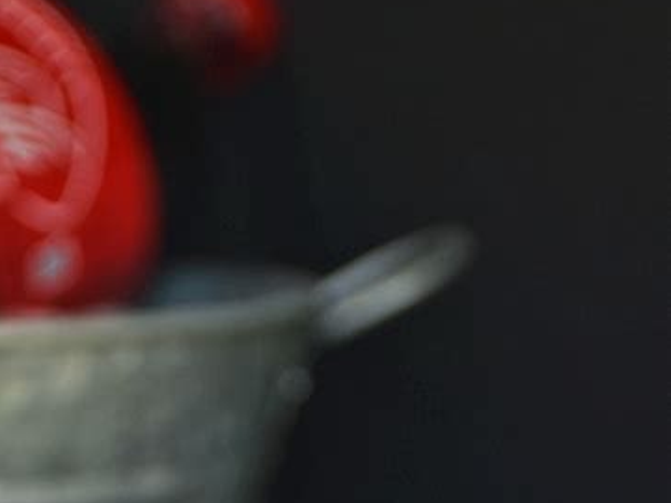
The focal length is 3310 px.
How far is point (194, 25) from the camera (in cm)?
91.5
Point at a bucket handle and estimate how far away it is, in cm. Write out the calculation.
Pixel: (388, 282)
Endpoints: (314, 325), (470, 233)
Size in the image = √((470 - 314)² + (325 - 233)²) = 181 px
Actual size ≈ 5.1 cm
Distance from the camera = focal length · actual size / size in the image = 3310 · 5.1 / 181 = 93.3 cm
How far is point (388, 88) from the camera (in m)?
0.97
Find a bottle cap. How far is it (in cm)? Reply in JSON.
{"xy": [220, 19], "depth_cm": 91.6}
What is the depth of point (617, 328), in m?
0.92
